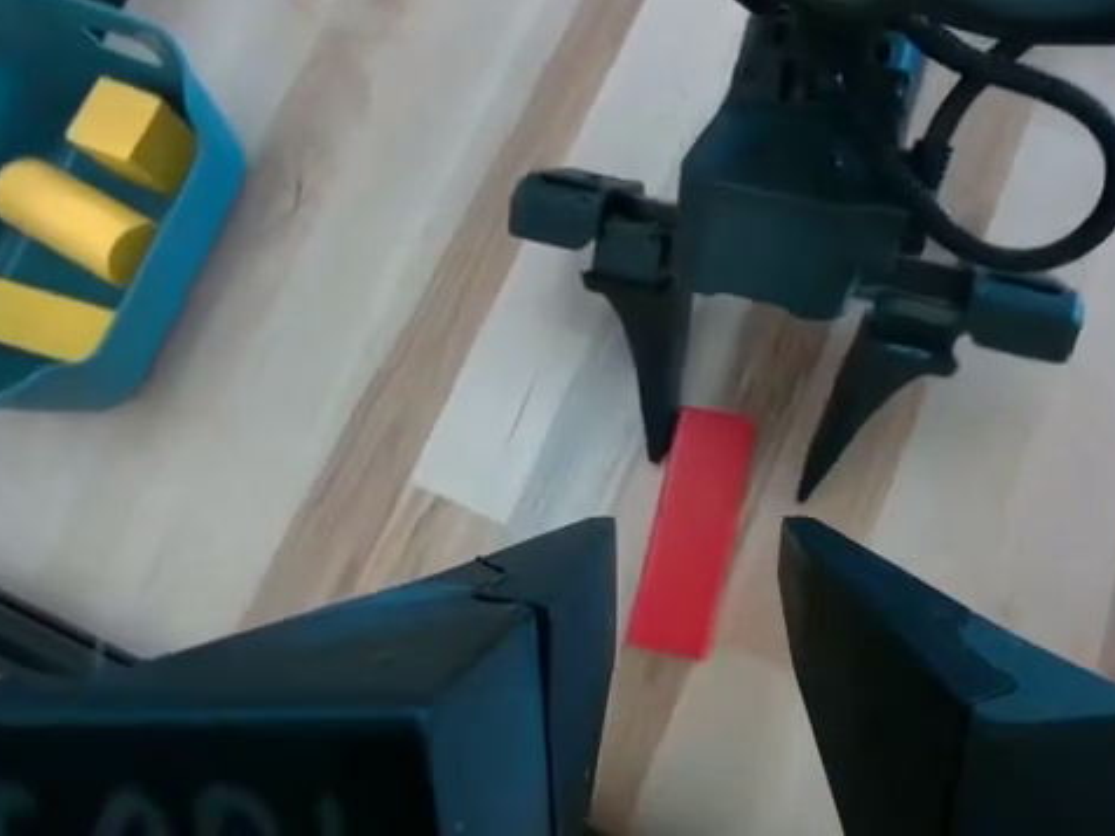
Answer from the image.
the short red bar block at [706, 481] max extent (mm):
93
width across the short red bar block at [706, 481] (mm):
31
